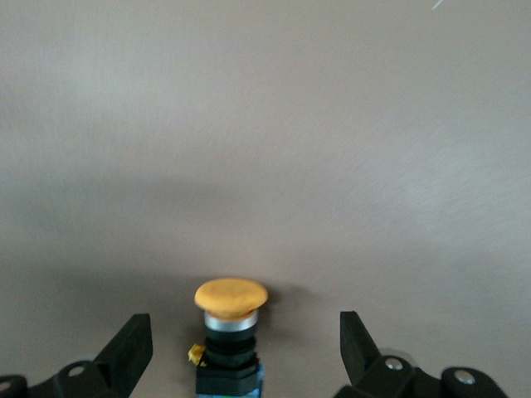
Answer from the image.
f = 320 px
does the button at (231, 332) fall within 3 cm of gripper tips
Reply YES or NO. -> YES
